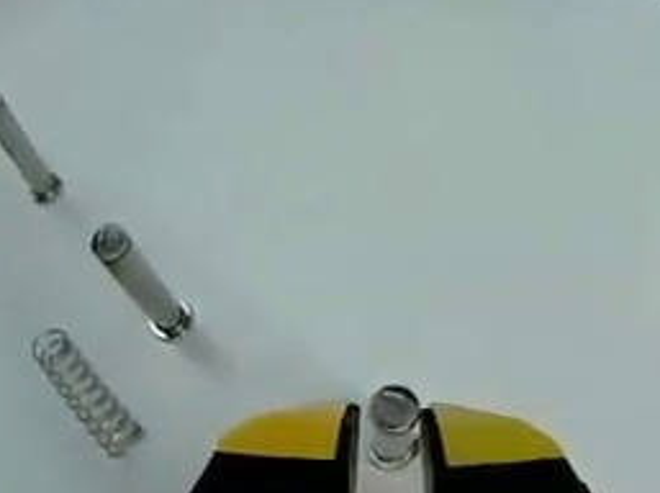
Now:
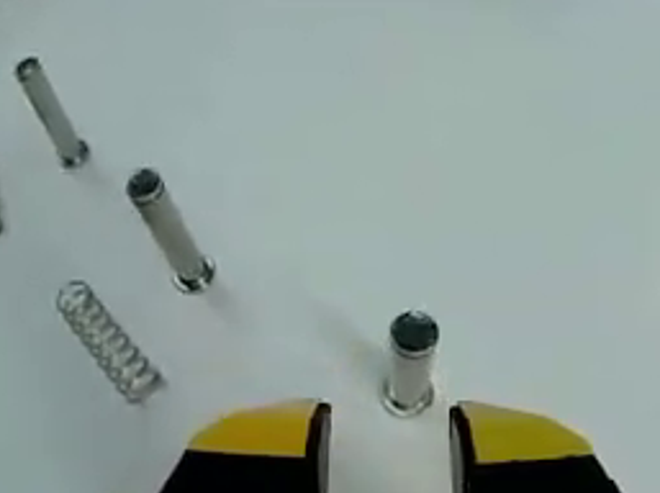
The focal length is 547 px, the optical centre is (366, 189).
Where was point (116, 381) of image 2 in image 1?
[96, 433]
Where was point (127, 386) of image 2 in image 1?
[107, 439]
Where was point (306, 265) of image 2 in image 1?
[286, 308]
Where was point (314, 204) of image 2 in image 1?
[294, 241]
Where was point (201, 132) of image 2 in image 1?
[176, 162]
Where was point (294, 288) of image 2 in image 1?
[274, 334]
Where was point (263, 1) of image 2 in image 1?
[240, 15]
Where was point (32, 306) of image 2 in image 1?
[9, 352]
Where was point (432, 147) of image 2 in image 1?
[417, 175]
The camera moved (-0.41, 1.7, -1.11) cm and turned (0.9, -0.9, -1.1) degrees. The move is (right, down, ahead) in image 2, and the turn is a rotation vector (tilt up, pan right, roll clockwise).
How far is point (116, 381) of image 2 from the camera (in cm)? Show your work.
Same point in image 1: (96, 433)
Lens distortion: too large to triangulate
Depth ~ 17.2 cm
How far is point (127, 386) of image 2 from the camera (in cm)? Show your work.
Same point in image 1: (107, 439)
Lens distortion: too large to triangulate
Depth ~ 17.1 cm
